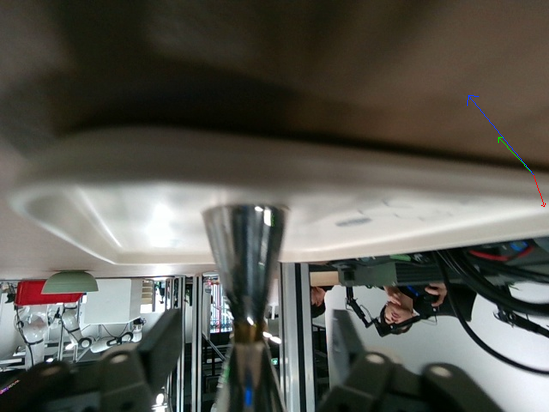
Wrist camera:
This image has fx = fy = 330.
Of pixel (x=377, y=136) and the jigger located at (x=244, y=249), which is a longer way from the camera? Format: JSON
{"result": "jigger located at (x=244, y=249)"}
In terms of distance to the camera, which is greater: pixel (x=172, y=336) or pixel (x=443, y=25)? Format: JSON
{"result": "pixel (x=172, y=336)"}
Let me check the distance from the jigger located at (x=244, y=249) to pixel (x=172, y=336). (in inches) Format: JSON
{"result_in": 1.9}
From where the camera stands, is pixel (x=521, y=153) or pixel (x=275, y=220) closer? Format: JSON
{"result": "pixel (x=521, y=153)"}
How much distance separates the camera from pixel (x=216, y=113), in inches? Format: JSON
{"result_in": 2.5}
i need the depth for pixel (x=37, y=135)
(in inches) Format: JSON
{"result_in": 2.7}
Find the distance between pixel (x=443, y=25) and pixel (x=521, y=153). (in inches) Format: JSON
{"result_in": 2.5}
